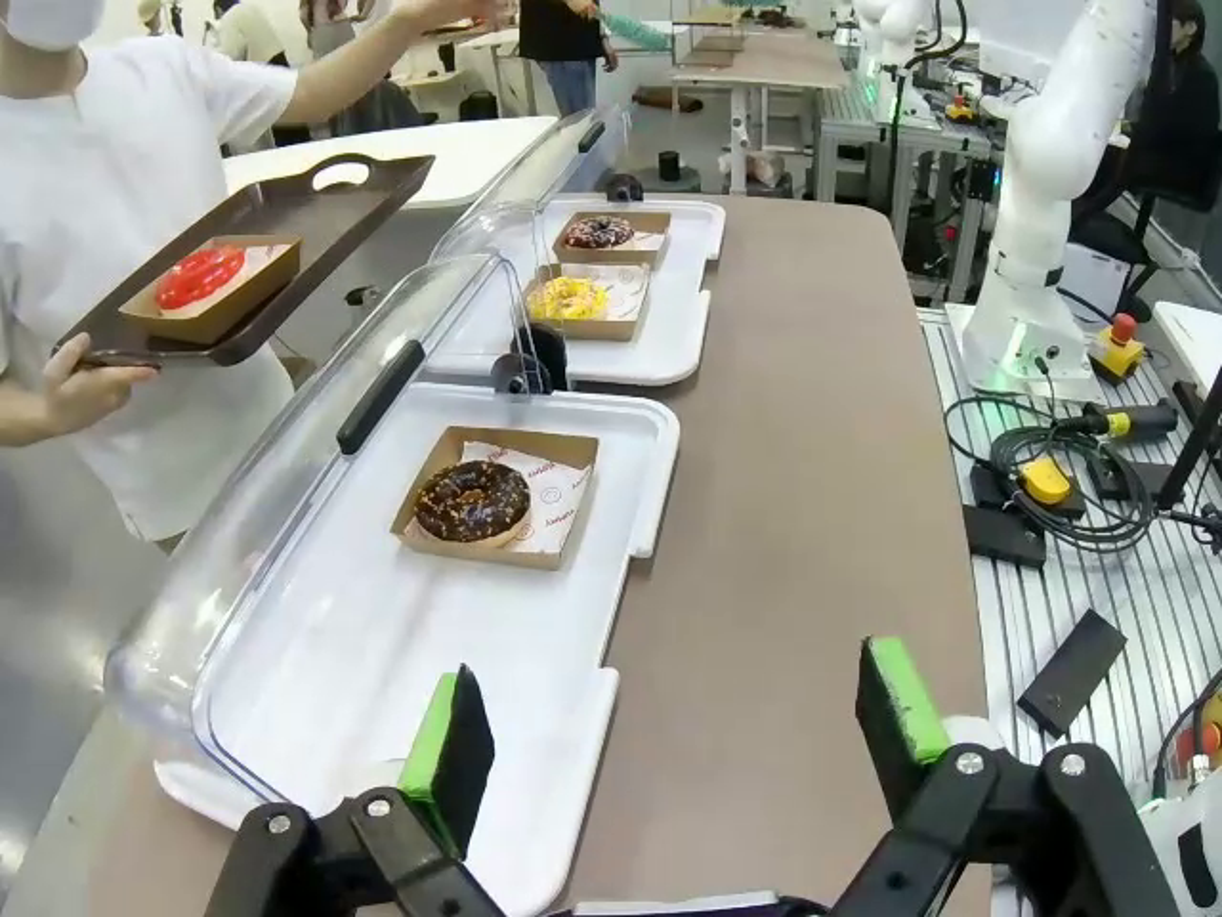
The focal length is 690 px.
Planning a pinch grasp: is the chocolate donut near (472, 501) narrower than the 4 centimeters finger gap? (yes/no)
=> No.
